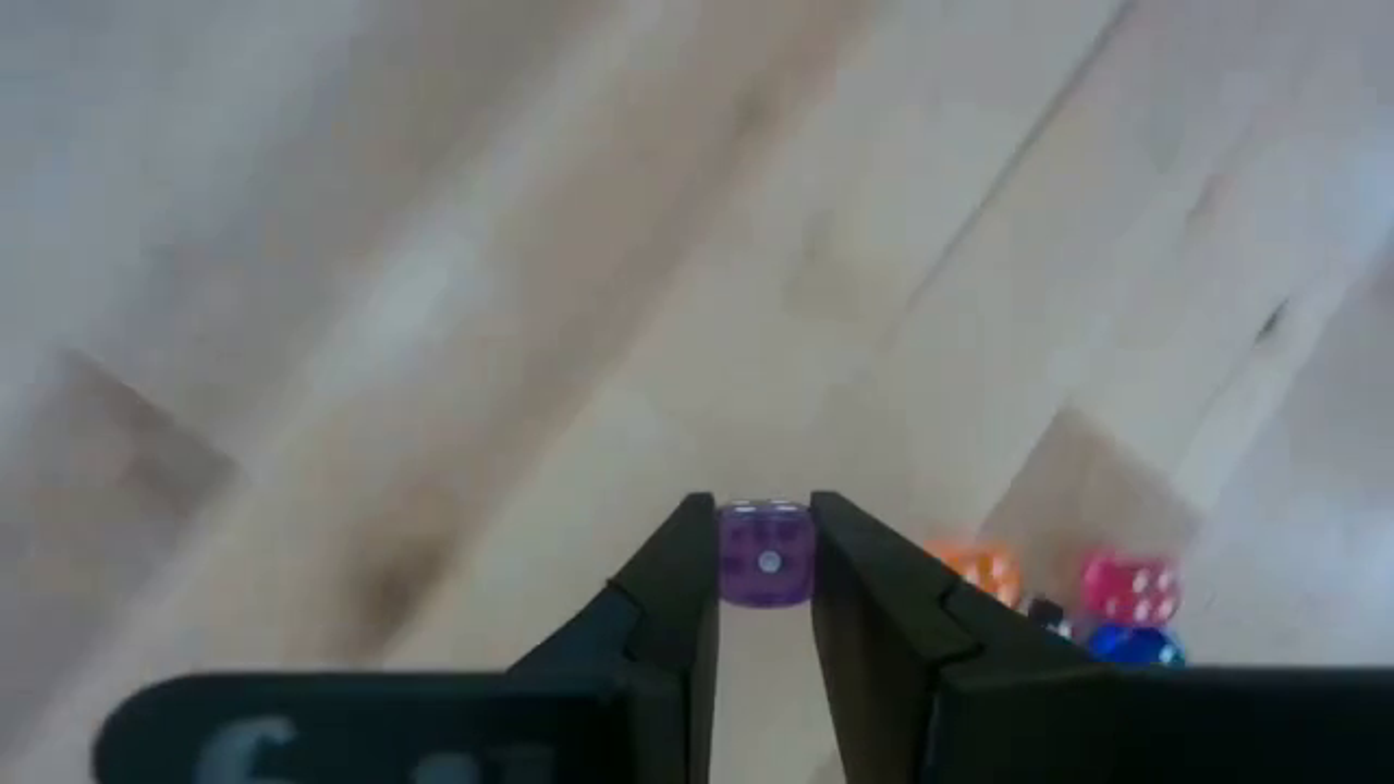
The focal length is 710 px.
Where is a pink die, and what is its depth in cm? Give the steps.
Position in the image: (1129, 580)
Endpoints: (1126, 623), (1135, 556)
Size in the image = √((1135 - 1126)² + (623 - 556)²) = 68 px
Actual size ≈ 1.4 cm
Depth = focal length · actual size / size in the image = 710 · 1.4 / 68 = 14.6 cm
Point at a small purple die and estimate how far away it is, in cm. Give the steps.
Position in the image: (767, 532)
Endpoints: (767, 501), (767, 606)
Size in the image = 606 - 501 = 105 px
Actual size ≈ 1.5 cm
Depth = focal length · actual size / size in the image = 710 · 1.5 / 105 = 10.1 cm
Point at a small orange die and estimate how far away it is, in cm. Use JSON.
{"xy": [985, 565], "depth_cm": 14.3}
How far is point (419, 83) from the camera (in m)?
0.142
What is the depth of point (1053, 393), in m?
0.161
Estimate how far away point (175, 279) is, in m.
0.134
